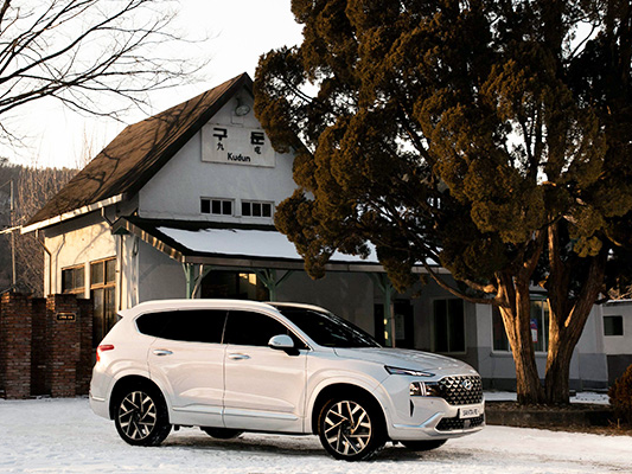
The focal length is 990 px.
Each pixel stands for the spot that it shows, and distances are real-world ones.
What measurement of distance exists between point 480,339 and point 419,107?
12.5 metres

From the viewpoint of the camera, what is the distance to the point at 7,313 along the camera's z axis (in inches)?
839

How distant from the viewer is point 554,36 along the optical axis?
16.0 metres

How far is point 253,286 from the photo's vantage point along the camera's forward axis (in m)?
24.5

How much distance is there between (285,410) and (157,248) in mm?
12420

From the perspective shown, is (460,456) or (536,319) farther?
(536,319)

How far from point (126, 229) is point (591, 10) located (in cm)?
1201

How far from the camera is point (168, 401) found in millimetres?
11595

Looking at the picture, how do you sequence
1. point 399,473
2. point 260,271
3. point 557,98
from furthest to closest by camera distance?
1. point 260,271
2. point 557,98
3. point 399,473

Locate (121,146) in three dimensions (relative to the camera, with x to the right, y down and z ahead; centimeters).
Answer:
(-592, -276, 2991)

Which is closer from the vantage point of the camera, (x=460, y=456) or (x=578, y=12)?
(x=460, y=456)

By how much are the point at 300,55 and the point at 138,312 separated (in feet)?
26.0

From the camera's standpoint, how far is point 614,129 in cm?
1523

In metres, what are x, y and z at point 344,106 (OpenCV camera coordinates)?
(0.52, -2.41, 18.15)

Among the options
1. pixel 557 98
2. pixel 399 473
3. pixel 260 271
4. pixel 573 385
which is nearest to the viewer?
pixel 399 473

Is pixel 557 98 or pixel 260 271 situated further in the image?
pixel 260 271

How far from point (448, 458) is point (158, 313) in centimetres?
399

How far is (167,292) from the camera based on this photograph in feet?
77.6

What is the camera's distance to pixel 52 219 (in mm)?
26777

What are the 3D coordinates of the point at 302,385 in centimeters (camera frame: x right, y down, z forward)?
(-14, 164, 1085)

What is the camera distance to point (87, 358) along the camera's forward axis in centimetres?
2259

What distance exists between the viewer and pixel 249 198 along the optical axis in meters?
26.0

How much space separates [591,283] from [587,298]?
10.5 inches
